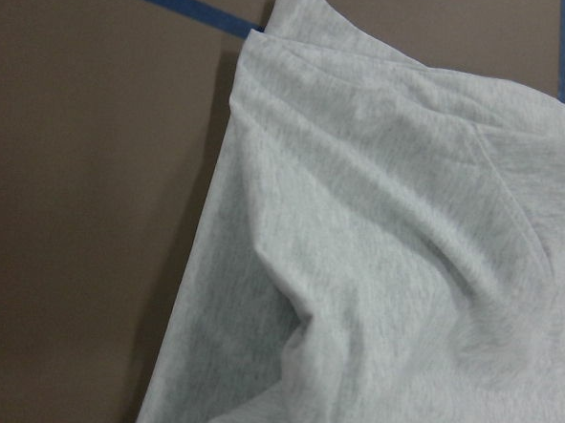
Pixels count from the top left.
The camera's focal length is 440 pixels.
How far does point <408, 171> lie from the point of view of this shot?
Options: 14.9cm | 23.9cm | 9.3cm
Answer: 23.9cm
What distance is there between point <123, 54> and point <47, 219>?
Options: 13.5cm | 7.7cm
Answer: 7.7cm
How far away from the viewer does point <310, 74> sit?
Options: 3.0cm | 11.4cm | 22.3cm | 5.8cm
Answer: 22.3cm
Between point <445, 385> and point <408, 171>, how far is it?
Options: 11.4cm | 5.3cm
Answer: 11.4cm
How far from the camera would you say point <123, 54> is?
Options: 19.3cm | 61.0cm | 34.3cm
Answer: 19.3cm
